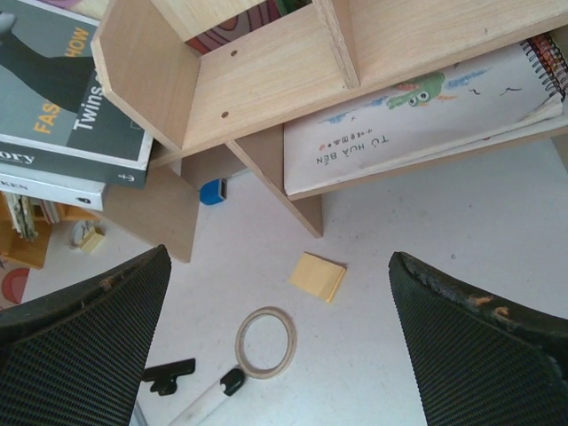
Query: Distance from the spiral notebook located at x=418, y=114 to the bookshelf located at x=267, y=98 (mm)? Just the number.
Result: 167
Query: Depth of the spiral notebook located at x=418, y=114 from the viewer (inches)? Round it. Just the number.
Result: 15
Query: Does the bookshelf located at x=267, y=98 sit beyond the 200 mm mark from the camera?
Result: Yes
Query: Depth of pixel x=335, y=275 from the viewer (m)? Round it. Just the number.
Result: 0.48
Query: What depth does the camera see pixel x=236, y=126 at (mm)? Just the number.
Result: 334
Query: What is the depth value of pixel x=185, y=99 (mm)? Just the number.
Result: 379
